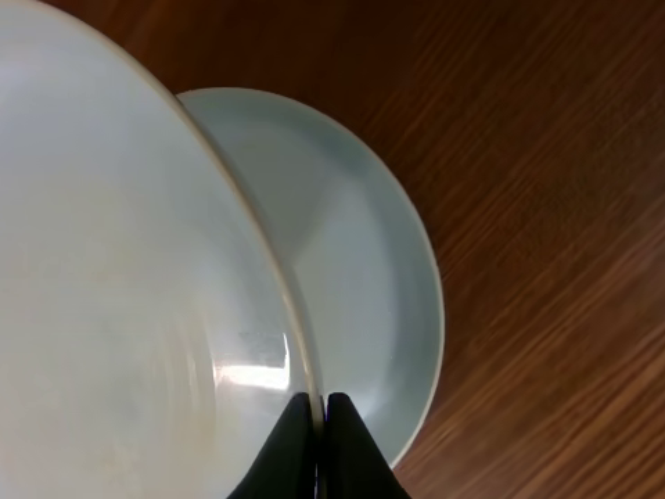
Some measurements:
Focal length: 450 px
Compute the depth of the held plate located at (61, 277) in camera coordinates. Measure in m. 0.106 m
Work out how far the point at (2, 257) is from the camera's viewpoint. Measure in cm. 11.1 cm
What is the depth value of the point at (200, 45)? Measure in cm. 20.0 cm
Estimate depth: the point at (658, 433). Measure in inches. 6.7 in
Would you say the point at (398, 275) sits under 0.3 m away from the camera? Yes
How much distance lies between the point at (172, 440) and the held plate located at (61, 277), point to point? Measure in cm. 4.8 cm
